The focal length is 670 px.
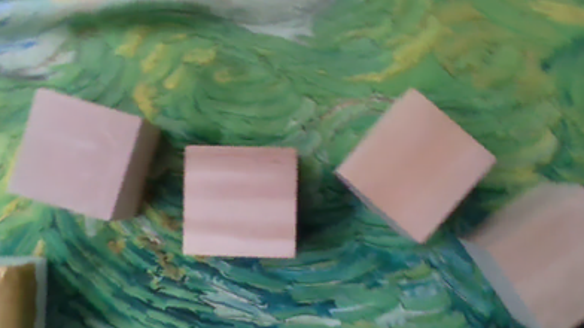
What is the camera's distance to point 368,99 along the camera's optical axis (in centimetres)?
41.7

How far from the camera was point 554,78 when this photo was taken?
0.419 metres

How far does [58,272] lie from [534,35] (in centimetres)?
32.6

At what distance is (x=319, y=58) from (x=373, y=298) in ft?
0.496

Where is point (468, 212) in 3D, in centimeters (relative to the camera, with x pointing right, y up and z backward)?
(10.7, -3.0, -41.5)

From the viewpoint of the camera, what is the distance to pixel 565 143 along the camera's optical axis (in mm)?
418

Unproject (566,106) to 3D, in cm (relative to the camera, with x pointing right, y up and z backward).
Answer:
(16.6, 3.5, -41.9)

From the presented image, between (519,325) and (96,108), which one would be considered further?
(519,325)

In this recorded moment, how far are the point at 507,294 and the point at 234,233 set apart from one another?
158 millimetres

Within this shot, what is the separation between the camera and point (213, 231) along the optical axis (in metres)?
0.356

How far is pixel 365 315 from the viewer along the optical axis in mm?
411

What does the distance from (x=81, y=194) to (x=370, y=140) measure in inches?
6.18

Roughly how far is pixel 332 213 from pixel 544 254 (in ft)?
0.398

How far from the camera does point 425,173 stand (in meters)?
0.358

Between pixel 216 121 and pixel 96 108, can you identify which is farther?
pixel 216 121

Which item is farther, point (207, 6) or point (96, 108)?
point (207, 6)

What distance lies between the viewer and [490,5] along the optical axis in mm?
419

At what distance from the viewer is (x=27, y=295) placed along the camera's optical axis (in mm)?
375

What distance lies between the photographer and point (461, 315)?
0.412 m

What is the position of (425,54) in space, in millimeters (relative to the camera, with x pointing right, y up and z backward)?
(82, 67, -419)

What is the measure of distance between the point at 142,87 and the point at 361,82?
13.6cm
